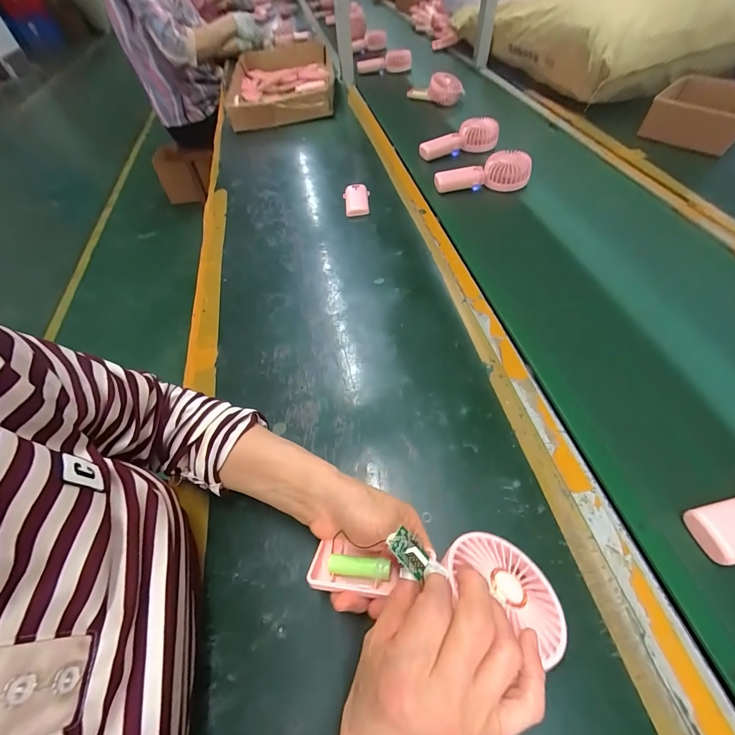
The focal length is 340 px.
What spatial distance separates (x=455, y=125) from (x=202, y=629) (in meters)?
1.156

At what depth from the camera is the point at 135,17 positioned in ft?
3.916

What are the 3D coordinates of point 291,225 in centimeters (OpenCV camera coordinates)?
(-14.4, -26.7, 64.1)

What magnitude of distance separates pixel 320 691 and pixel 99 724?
0.148 meters

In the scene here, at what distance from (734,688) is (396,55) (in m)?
1.518

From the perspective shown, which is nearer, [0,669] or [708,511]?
[0,669]

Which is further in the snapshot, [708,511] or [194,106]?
[194,106]

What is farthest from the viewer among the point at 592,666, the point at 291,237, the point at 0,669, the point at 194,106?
the point at 194,106

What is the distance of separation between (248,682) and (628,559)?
0.332 metres

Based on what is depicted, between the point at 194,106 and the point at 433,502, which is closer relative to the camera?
the point at 433,502

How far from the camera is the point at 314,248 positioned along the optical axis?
1.964 feet

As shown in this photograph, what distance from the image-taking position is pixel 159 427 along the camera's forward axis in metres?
0.313

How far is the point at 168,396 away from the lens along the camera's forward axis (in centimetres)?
32.7

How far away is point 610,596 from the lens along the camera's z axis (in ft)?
0.921

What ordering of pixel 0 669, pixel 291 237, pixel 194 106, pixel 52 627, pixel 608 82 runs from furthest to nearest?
pixel 194 106 → pixel 608 82 → pixel 291 237 → pixel 52 627 → pixel 0 669

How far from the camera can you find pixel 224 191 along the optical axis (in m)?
0.754

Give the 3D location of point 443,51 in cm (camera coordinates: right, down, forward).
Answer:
(27.2, -113.0, 121.3)

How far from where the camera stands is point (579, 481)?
335 millimetres

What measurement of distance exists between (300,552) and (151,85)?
1.794 meters

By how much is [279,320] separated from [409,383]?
216 mm

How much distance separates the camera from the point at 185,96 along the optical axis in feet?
4.498

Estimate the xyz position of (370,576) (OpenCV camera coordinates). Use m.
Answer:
(0.002, 0.158, 0.258)

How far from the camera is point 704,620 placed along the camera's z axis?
0.279 m
